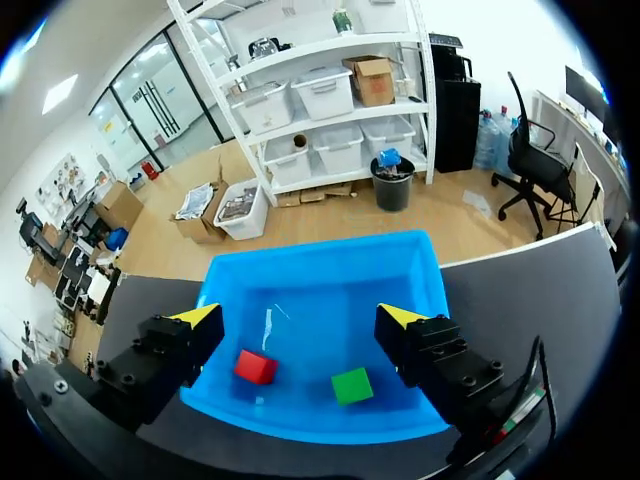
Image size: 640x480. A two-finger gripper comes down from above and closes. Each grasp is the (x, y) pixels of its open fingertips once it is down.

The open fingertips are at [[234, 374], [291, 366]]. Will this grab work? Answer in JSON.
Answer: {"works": true}

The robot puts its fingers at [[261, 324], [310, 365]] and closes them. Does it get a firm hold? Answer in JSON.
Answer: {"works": false, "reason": "misses"}

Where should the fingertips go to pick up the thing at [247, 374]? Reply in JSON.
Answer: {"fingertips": [[233, 354], [292, 381]]}

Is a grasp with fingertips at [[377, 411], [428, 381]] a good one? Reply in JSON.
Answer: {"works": false, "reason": "misses"}

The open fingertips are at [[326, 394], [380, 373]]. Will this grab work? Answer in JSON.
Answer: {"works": true}

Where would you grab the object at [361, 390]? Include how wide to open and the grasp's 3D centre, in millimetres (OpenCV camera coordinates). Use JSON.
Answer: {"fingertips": [[327, 393], [381, 376]], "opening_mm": 53, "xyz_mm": [43, 142, 155]}

